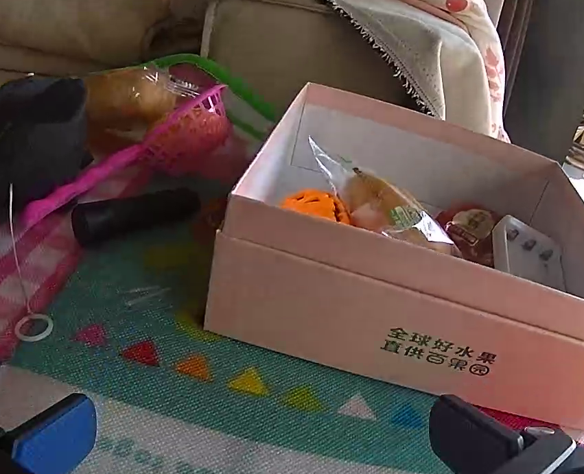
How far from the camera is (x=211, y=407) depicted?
0.186m

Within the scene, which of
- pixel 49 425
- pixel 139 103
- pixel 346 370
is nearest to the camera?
pixel 49 425

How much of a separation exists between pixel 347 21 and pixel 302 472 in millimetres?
353

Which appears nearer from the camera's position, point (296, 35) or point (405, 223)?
point (405, 223)

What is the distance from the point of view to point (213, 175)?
1.139ft

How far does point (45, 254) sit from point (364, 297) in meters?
0.160

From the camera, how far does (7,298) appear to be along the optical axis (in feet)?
0.678

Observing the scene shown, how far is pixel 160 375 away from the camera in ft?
0.634

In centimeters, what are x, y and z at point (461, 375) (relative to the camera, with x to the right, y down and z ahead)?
(7.3, 5.8, 20.5)

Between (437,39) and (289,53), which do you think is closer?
(437,39)

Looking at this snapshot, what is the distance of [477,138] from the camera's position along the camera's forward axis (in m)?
0.346

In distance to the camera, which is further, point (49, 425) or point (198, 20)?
point (198, 20)

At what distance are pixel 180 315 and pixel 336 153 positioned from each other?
0.611ft

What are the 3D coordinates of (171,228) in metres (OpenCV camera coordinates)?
(-0.068, -0.005, 0.283)

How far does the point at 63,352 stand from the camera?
19.0cm

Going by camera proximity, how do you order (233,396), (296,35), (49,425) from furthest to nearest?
(296,35) > (233,396) > (49,425)

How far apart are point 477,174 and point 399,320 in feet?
0.658

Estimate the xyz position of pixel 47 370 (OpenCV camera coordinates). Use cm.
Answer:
(-9.6, 5.1, 18.0)

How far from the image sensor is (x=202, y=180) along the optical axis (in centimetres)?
33.9

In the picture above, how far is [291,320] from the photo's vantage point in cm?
20.6

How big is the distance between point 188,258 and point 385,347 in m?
0.113

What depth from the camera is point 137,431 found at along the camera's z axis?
0.553ft

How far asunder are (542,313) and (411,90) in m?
0.241
